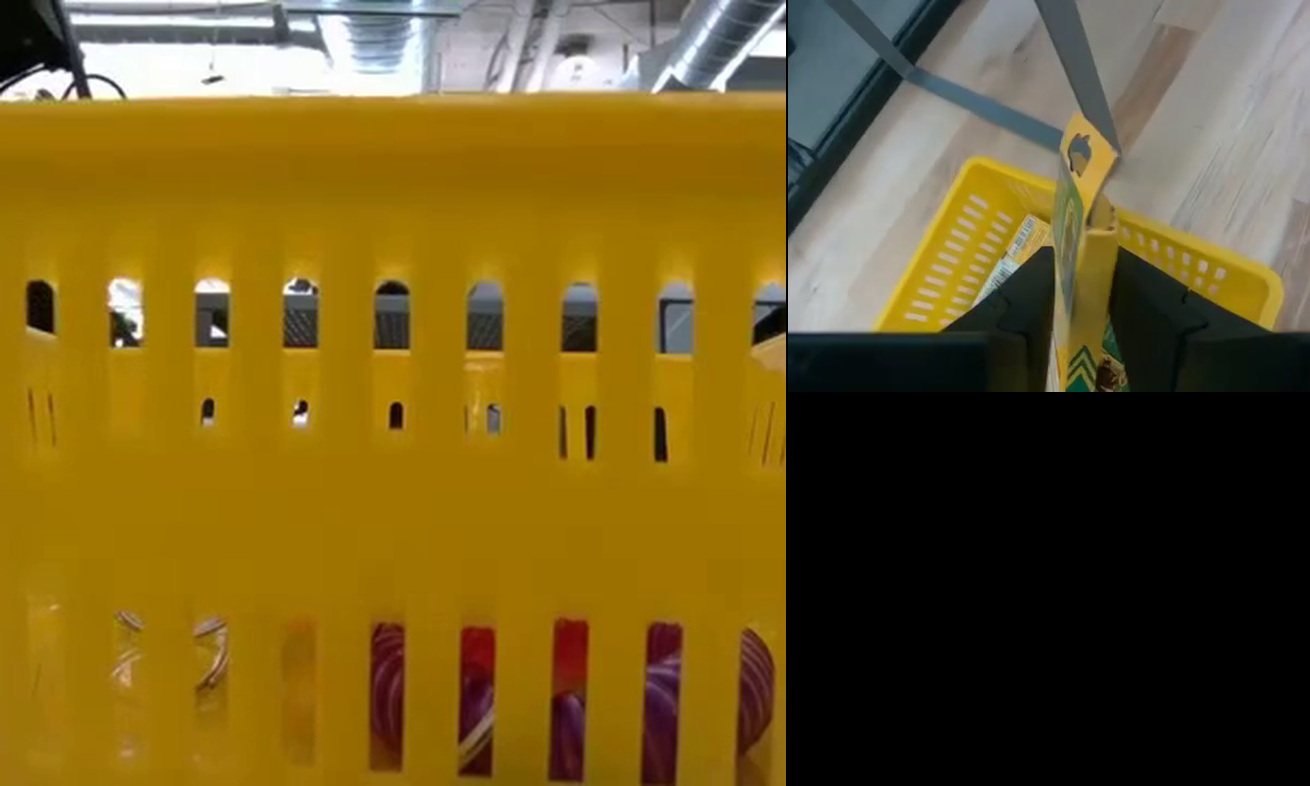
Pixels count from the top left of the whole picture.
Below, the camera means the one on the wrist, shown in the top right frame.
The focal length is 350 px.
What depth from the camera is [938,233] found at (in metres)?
0.185

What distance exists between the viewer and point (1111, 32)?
0.261 metres

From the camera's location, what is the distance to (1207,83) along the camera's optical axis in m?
0.219

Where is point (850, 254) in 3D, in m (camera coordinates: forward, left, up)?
(0.276, 0.156, -0.046)

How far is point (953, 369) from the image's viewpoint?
0.115 feet

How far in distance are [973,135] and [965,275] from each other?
0.376 ft

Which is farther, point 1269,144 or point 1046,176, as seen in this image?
point 1046,176

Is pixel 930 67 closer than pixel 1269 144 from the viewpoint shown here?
No

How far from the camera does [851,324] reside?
0.250 m

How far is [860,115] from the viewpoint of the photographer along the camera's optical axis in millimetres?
315

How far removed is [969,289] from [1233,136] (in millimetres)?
178

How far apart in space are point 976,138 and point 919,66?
0.381ft

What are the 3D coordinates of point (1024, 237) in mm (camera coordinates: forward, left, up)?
(208, 14, -25)

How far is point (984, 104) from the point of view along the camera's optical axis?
0.913 feet

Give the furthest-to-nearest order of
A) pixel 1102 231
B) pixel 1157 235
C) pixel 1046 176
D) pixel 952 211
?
pixel 1046 176 → pixel 952 211 → pixel 1157 235 → pixel 1102 231

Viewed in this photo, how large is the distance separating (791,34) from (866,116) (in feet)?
9.170

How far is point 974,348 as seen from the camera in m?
0.034
